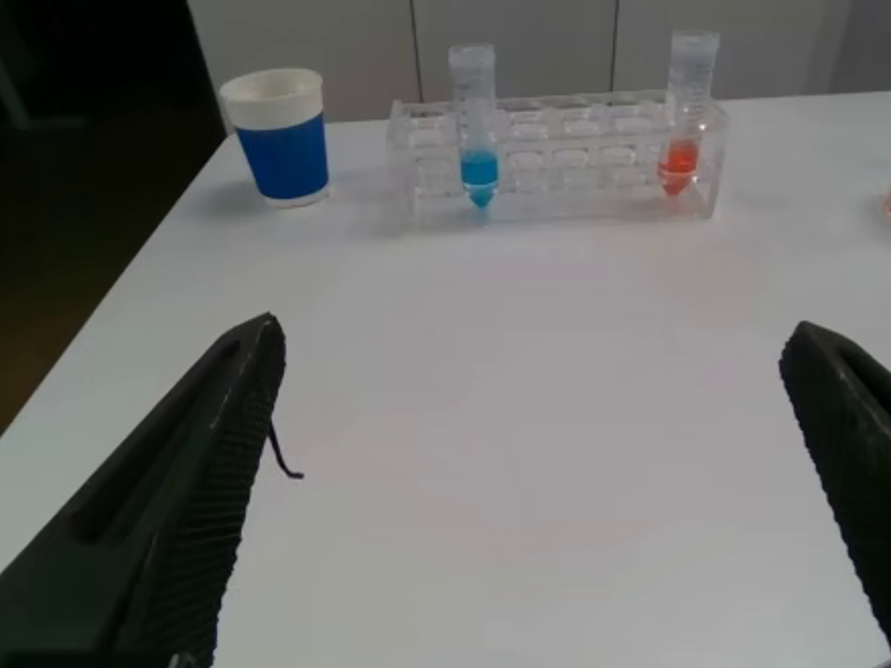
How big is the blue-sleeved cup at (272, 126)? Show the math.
Physical span ≈ 10.8 cm
Edge pixels: (269, 69), (278, 205)
Apparent span = √((278 - 269)² + (205 - 69)²) = 136 px
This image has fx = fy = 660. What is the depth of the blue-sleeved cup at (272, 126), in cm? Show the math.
Distance from the camera = focal length · physical span / apparent span = 660 · 10.8 / 136 = 52.4 cm
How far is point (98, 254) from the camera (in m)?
2.06
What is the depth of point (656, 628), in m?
0.26
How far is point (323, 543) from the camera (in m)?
0.29
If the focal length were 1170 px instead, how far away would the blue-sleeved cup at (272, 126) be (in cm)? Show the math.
Distance from the camera = focal length · physical span / apparent span = 1170 · 10.8 / 136 = 92.9 cm
